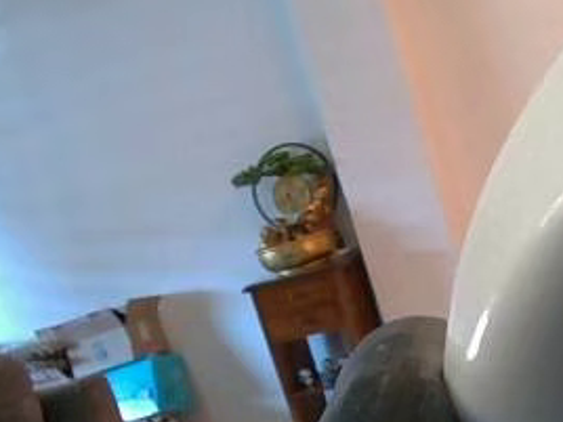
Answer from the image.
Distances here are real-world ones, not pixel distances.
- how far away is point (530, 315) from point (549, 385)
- 6 mm
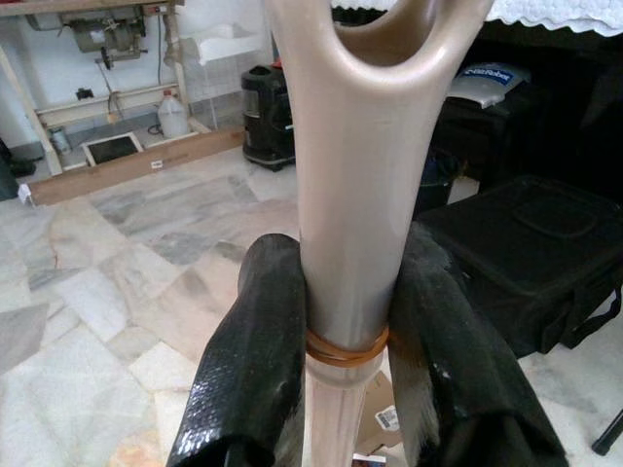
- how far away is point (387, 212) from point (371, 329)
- 32 mm
